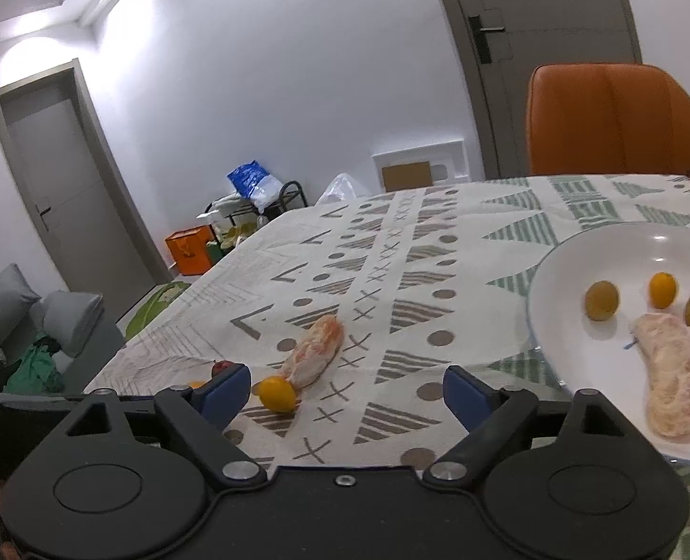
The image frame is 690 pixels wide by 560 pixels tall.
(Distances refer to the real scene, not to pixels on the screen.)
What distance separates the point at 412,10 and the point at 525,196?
1393 millimetres

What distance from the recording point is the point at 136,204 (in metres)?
2.350

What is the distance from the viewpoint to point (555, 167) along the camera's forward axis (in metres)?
0.532

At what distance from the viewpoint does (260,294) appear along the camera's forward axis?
0.368 meters

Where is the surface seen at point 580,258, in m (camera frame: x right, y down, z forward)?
(0.167, -0.016, 0.211)

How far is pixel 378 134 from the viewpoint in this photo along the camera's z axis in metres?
1.634

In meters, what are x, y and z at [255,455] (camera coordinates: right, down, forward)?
(-0.056, 0.109, 0.196)

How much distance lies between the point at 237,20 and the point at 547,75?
5.582ft

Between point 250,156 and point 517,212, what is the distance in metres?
1.885

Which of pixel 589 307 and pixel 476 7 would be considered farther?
pixel 476 7

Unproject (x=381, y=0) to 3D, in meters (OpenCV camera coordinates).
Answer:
(0.163, -1.270, 1.229)

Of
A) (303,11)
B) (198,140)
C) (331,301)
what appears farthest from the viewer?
(198,140)

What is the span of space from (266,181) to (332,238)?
1589 millimetres

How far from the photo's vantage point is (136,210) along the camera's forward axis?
234.6cm

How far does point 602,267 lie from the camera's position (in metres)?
0.206

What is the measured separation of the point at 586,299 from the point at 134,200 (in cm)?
285.4

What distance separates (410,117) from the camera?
1527 millimetres

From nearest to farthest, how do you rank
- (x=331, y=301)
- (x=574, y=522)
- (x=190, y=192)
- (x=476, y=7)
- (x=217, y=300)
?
(x=574, y=522) < (x=331, y=301) < (x=217, y=300) < (x=476, y=7) < (x=190, y=192)

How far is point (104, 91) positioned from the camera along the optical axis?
6.387 ft

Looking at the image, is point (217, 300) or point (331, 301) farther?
point (217, 300)

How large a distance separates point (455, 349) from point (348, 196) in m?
1.495

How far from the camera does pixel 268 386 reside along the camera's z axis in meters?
0.220

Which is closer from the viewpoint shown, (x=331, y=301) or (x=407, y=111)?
(x=331, y=301)
